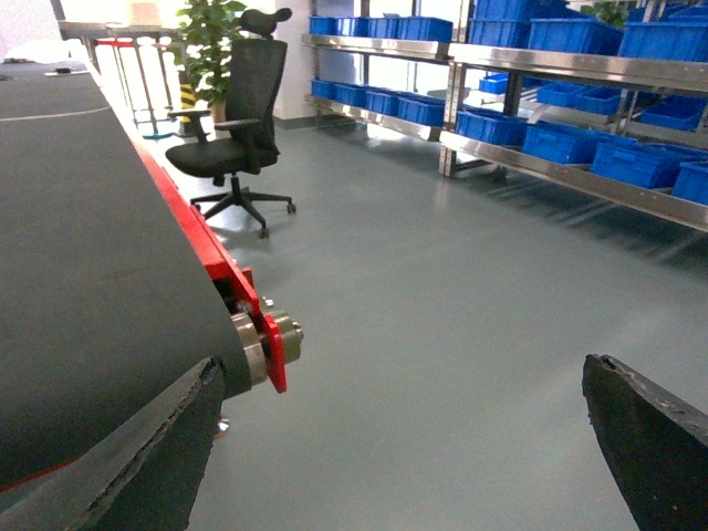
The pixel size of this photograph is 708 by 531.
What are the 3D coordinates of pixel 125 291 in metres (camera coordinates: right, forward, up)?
(-0.282, 0.529, -0.020)

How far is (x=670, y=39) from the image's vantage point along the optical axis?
1.935 metres

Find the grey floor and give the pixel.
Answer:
[465, 310]

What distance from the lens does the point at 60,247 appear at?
627 mm

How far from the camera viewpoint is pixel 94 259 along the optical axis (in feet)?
1.962

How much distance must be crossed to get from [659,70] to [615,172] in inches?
19.82

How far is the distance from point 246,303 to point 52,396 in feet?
0.697

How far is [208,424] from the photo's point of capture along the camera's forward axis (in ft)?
0.299

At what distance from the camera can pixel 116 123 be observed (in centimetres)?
127.9

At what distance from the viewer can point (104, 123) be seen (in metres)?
1.276

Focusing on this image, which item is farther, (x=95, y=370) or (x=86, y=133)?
(x=86, y=133)

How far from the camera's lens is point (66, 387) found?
404mm

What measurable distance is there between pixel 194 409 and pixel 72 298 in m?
0.528

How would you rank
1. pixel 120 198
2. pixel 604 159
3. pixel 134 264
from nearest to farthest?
pixel 134 264 → pixel 120 198 → pixel 604 159

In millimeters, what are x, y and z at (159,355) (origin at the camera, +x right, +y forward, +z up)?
(-202, 444, -81)

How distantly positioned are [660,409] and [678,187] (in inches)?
96.04

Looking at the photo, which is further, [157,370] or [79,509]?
[157,370]

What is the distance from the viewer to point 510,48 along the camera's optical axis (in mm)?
2530
